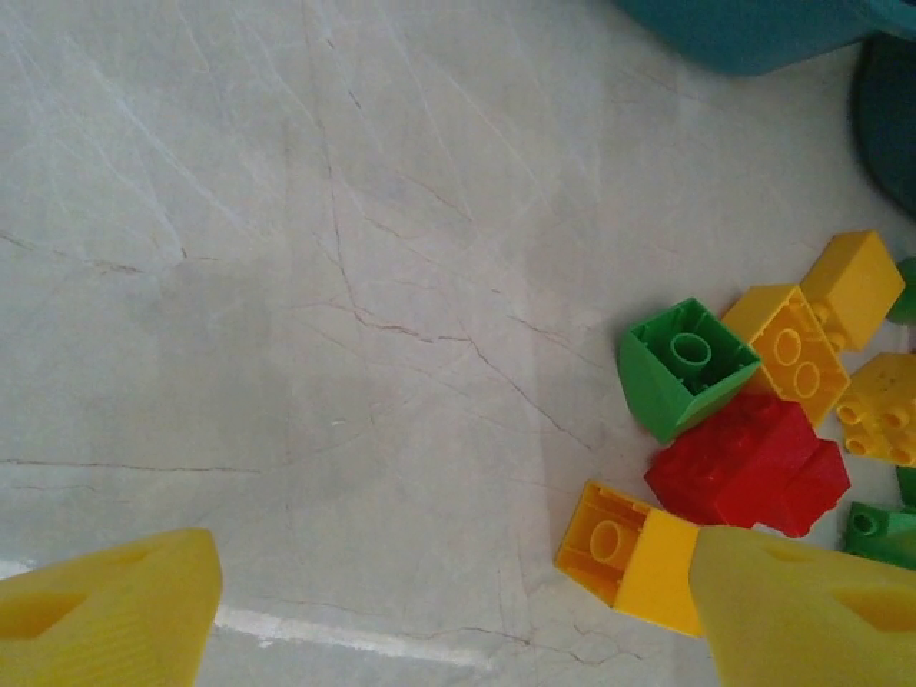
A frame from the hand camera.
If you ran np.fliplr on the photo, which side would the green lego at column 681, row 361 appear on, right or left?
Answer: Left
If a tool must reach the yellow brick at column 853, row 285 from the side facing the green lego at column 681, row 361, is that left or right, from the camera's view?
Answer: Left
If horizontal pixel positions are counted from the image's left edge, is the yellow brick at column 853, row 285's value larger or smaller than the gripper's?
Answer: Larger
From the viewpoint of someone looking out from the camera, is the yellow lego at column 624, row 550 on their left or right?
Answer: Right
